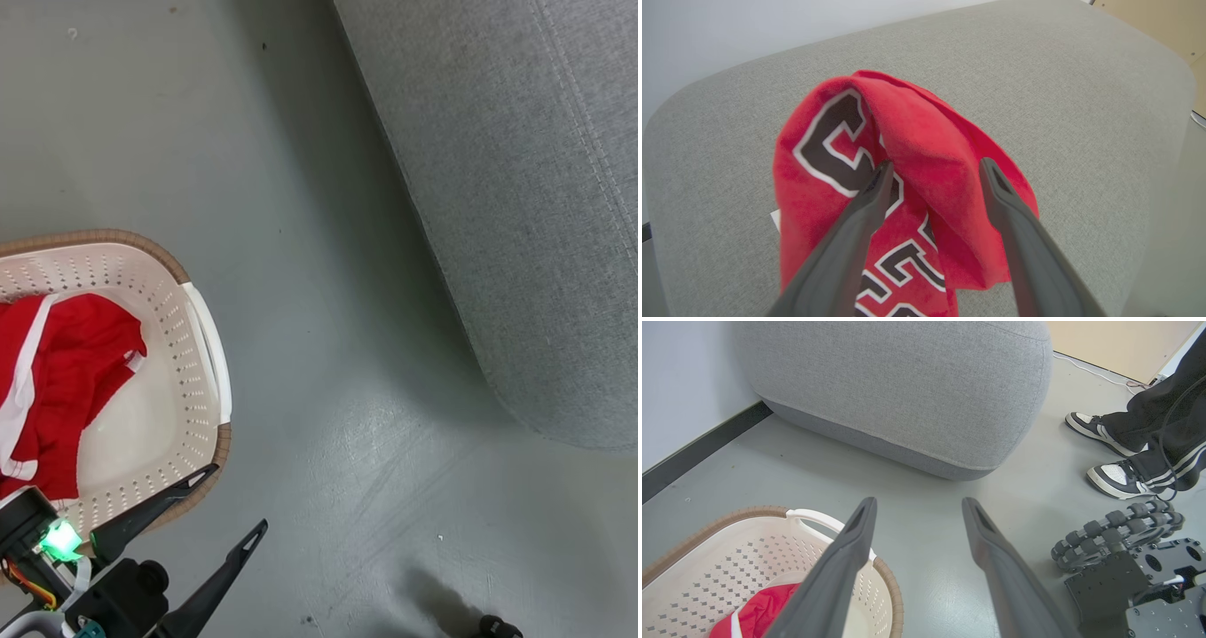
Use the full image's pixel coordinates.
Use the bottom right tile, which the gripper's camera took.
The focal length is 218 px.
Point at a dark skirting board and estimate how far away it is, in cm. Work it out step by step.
Pixel: (699, 449)
Opposite edges: (694, 440), (706, 457)
Span in the image = √((706 - 694)² + (457 - 440)²) = 21 px
Physical span ≈ 4.2 cm
Depth = focal length · physical span / span in the image = 218 · 4.2 / 21 = 43.6 cm
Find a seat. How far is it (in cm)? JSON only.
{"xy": [906, 388], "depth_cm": 32.4}
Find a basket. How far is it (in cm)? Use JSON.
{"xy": [774, 513], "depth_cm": 23.2}
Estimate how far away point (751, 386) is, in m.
0.49
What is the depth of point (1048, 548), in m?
0.46
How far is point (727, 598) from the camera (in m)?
0.25
